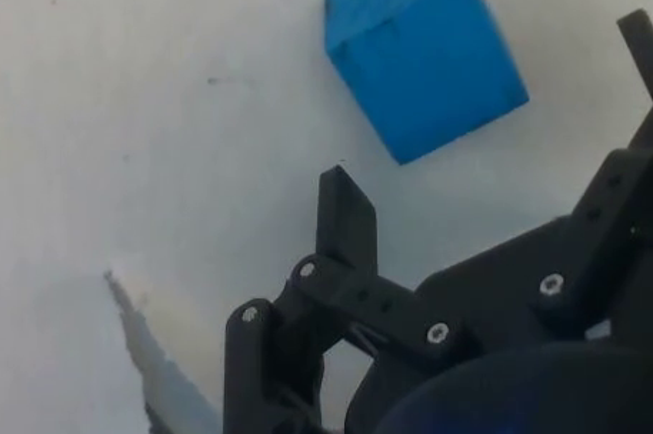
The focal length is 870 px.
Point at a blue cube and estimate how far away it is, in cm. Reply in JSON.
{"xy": [422, 43], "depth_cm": 26.5}
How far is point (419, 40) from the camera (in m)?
0.265
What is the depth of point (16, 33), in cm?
30.8
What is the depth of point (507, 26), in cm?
31.7
